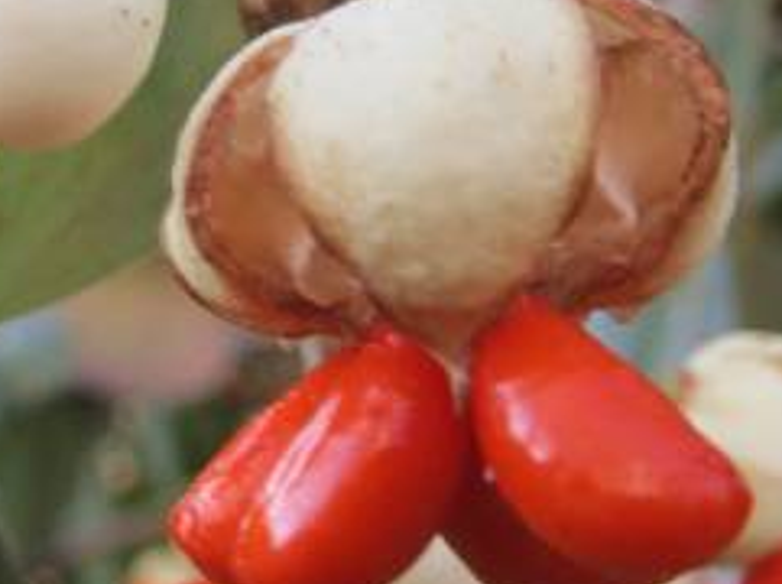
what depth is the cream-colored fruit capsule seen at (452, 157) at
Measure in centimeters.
5.7 cm.

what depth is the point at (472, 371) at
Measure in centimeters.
5.9 cm.

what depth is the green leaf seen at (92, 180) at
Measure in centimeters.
7.4 cm.

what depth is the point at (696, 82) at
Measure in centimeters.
6.0 cm.

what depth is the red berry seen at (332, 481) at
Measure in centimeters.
5.7 cm.

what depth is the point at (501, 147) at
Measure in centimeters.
5.7 cm.

